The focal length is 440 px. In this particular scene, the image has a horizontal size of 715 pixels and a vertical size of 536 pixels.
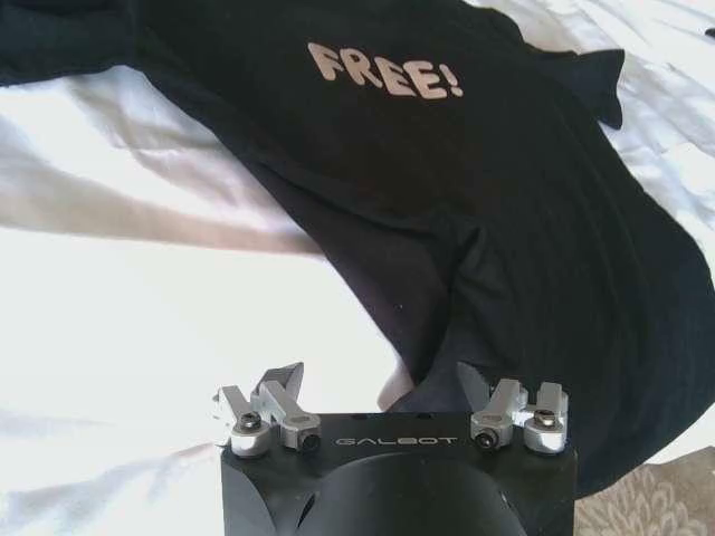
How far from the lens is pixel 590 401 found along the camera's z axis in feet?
1.165

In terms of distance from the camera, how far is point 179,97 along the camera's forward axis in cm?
28.3

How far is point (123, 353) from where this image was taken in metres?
0.217

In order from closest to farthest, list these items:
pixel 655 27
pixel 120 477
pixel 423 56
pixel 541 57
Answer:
pixel 120 477, pixel 423 56, pixel 541 57, pixel 655 27

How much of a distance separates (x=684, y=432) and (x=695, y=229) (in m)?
0.224

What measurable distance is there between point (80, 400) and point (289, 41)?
343 millimetres

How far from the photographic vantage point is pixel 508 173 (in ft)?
1.319

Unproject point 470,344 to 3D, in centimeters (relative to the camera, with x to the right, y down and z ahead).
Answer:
(7.1, 4.5, 28.1)

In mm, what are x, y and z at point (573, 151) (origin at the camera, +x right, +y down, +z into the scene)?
(221, -127, 454)

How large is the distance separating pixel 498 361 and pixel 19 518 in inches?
10.19

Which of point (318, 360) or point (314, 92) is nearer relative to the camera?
point (318, 360)

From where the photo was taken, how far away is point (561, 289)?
14.19 inches

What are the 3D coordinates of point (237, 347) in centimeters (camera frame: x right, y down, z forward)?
(-6.6, 4.0, 23.7)

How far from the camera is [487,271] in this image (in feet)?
1.003

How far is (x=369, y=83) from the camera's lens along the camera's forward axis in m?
0.414

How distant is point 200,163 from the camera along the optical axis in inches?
11.00

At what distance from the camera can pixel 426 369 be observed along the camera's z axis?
0.268 metres

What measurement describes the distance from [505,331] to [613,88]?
436 mm

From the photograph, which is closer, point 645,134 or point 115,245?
point 115,245

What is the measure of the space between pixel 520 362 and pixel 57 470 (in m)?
0.269

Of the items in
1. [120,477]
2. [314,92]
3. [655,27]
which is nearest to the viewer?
[120,477]

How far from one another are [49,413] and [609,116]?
61.6 centimetres

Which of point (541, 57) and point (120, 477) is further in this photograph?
point (541, 57)
